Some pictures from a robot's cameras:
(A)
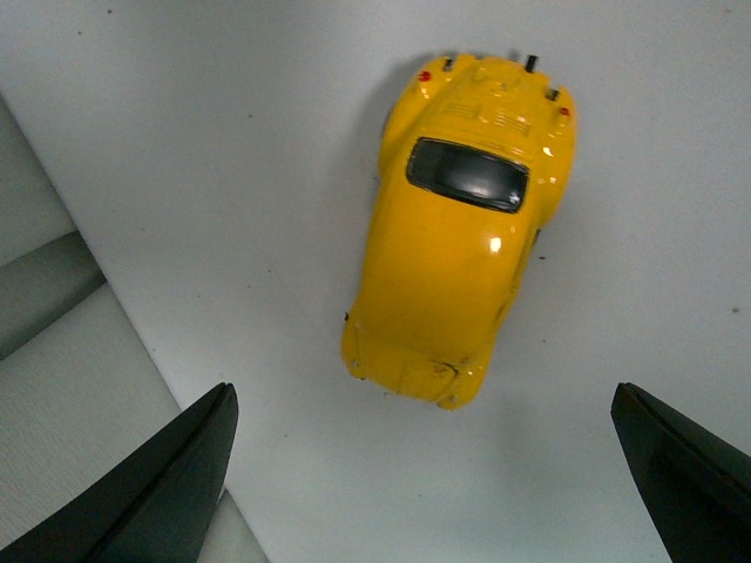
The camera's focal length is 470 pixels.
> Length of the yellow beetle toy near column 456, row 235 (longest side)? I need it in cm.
9.4 centimetres
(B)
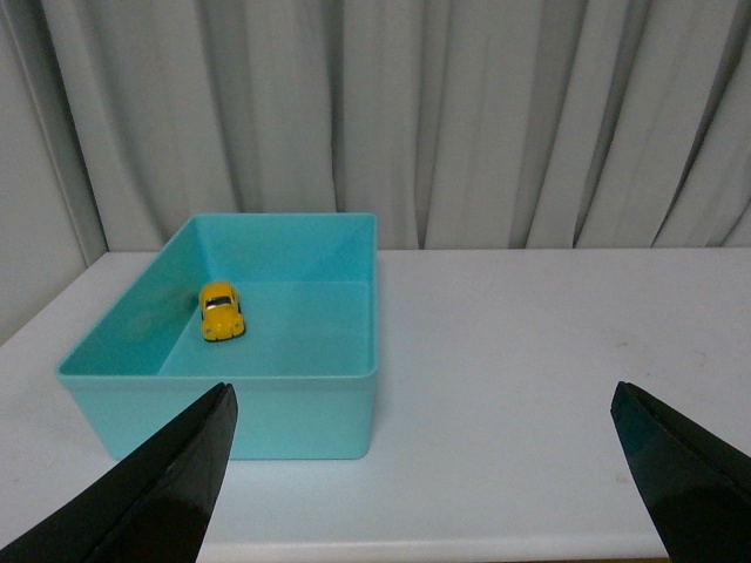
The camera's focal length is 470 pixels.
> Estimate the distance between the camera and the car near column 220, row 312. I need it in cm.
51.7 centimetres
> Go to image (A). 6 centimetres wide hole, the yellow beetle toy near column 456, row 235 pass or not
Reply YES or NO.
YES
